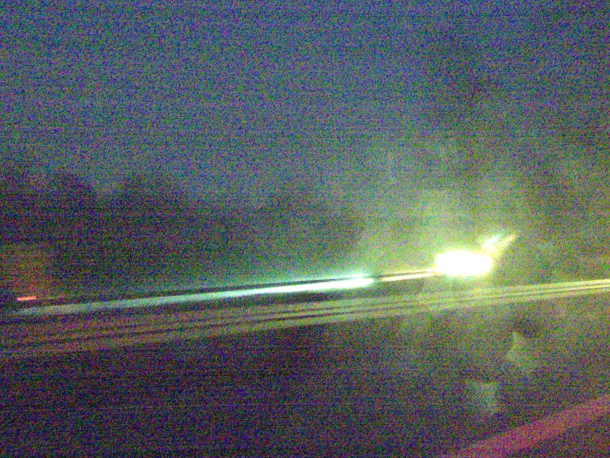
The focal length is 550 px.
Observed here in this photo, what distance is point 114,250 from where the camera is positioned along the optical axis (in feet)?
186

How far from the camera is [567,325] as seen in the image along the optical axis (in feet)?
30.5

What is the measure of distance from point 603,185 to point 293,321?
43991mm

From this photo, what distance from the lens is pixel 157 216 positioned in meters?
60.2

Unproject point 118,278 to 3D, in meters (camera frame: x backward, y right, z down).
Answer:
(-54.87, -17.65, 4.61)

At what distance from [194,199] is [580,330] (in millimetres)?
56681

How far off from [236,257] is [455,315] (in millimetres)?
55517

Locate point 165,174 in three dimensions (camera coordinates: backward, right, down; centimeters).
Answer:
(-5826, -1404, -533)

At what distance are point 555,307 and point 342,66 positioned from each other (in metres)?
11.5

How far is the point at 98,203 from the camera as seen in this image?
5683 centimetres

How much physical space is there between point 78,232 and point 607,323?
51.2 meters

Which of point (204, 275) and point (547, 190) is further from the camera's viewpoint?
point (204, 275)

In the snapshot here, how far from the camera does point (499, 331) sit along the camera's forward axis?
8.82 meters

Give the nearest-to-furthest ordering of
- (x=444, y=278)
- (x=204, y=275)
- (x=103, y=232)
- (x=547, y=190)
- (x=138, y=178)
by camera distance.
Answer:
(x=444, y=278) → (x=547, y=190) → (x=103, y=232) → (x=138, y=178) → (x=204, y=275)

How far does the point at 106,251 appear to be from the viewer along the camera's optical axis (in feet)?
187

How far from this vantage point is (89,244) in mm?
54877

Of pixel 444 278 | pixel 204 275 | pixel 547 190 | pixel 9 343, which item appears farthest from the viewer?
pixel 204 275

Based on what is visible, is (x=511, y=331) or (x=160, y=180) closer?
(x=511, y=331)

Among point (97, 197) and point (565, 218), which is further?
point (97, 197)

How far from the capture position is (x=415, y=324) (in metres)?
9.90

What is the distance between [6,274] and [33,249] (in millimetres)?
1928

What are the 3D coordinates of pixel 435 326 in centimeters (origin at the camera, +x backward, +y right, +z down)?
(-836, 206, 148)

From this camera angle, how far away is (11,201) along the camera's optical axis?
1965 inches
